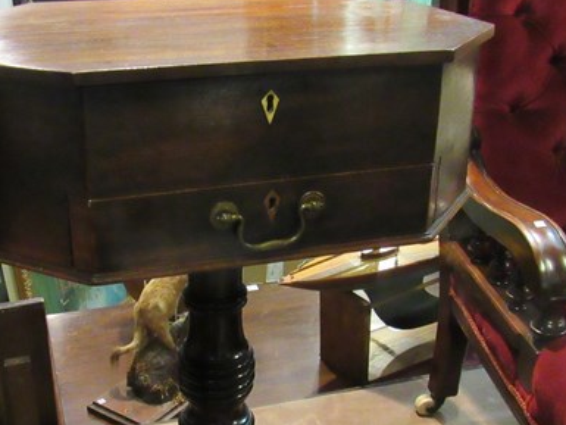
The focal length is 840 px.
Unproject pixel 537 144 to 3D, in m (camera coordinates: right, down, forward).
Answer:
(0.42, -0.11, 1.43)

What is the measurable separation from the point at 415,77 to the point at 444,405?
1070 millimetres

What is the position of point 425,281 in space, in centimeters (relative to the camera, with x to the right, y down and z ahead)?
(33, 16, 196)

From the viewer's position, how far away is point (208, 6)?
1.06 m

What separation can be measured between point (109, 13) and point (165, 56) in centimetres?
28

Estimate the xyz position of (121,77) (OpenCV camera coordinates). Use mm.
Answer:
(-138, -114, 715)

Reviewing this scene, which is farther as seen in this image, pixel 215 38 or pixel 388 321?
pixel 388 321

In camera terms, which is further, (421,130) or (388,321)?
(388,321)

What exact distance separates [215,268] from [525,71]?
79 centimetres

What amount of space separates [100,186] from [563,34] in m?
0.93

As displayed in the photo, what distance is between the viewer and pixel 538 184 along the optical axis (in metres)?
1.44

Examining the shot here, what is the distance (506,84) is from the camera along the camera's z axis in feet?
4.57

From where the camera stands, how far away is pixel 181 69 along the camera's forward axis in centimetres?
73

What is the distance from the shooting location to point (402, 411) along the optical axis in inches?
67.2

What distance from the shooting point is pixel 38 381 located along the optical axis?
4.93 feet

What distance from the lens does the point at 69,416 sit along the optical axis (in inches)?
66.7

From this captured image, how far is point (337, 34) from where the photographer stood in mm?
872

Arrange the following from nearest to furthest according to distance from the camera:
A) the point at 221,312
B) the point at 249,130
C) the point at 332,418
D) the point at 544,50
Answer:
the point at 249,130, the point at 221,312, the point at 544,50, the point at 332,418

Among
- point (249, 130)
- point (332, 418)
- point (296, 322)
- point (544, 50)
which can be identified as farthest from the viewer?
point (296, 322)

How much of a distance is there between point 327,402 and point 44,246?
3.47ft

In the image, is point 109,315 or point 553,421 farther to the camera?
point 109,315

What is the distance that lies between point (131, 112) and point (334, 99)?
7.6 inches

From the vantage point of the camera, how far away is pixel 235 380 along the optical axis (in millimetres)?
1085
